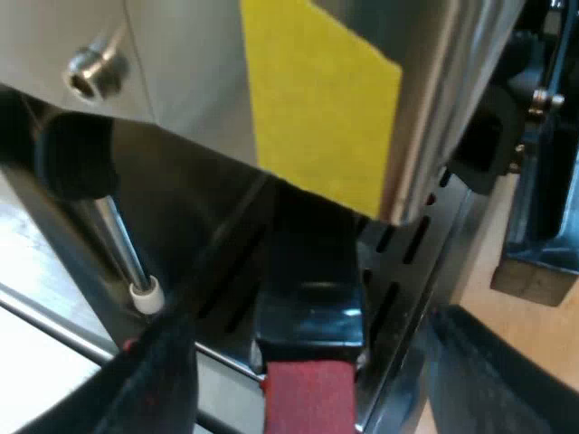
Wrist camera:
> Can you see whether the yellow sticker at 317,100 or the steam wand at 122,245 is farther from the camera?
the steam wand
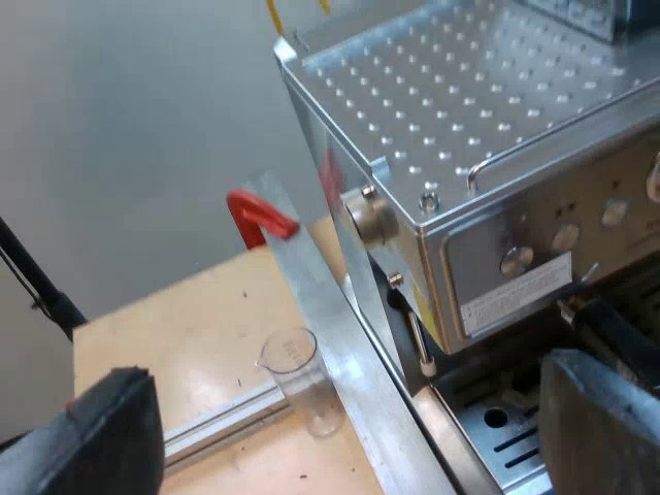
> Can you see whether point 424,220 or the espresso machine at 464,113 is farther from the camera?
the espresso machine at 464,113
